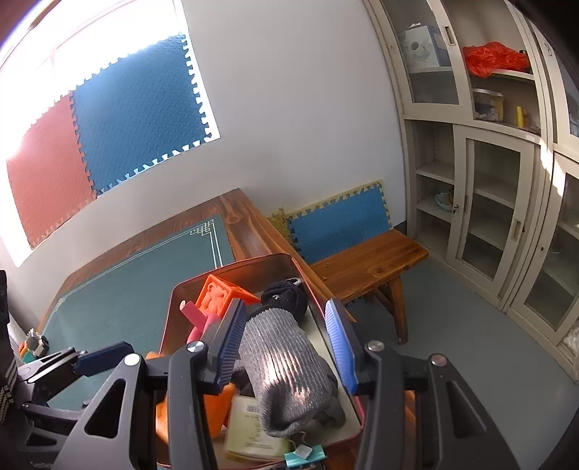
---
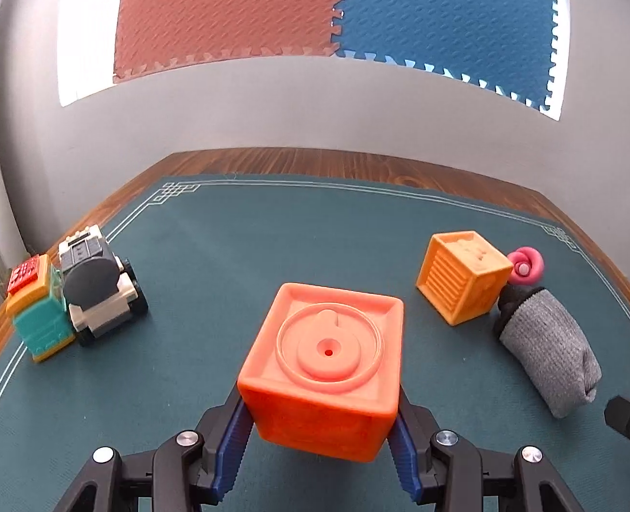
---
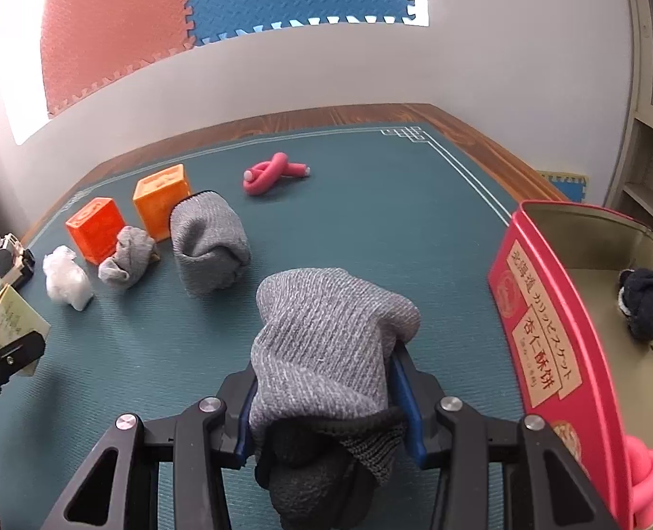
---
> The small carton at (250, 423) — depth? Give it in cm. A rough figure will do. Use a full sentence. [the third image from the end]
Measured from the camera, the small carton at (250, 423) is 12 cm away.
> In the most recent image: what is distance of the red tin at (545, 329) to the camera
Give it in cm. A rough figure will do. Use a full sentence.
Relative to the camera, the red tin at (545, 329) sits at a depth of 11 cm.
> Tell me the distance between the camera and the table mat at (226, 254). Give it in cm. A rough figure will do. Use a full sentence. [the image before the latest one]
The distance between the lens and the table mat at (226, 254) is 29 cm.
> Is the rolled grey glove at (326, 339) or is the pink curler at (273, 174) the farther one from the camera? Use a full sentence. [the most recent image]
Between the rolled grey glove at (326, 339) and the pink curler at (273, 174), the greater distance from the camera belongs to the pink curler.
